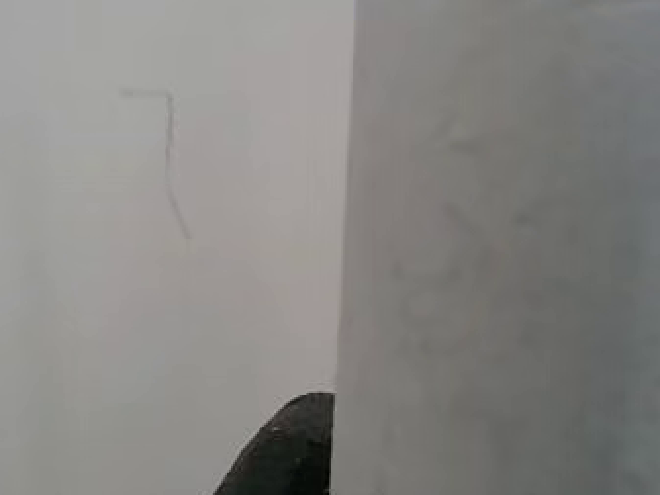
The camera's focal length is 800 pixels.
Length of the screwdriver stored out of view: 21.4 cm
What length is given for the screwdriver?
The screwdriver's length is given as 21.4 cm.
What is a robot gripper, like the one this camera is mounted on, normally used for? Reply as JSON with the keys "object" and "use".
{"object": "robot gripper", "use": "grasping and holding objects"}
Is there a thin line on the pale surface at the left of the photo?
Yes, there is a thin line on the pale surface at the left.
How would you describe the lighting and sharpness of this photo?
Dim and rather blurry
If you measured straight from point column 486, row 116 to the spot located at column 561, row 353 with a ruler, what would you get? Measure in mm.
about 18 mm
